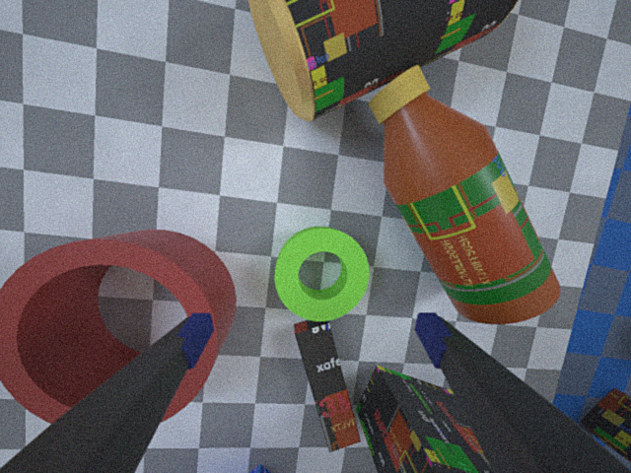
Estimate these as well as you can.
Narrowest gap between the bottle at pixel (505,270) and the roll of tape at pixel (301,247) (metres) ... 0.03m
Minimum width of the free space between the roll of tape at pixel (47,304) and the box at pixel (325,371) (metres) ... 0.04m
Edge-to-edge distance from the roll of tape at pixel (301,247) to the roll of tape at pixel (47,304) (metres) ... 0.03m
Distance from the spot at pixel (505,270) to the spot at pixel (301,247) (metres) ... 0.11m
